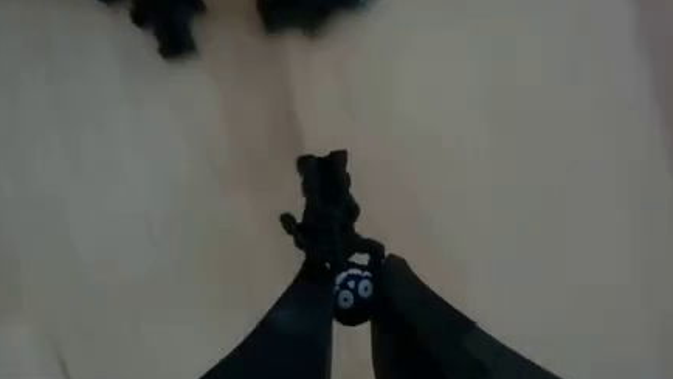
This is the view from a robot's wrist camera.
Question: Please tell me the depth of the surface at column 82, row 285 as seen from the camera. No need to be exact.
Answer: Approximately 140 millimeters

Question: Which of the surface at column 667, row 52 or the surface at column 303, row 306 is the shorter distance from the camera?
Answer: The surface at column 303, row 306

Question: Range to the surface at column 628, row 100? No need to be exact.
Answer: Approximately 159 millimeters

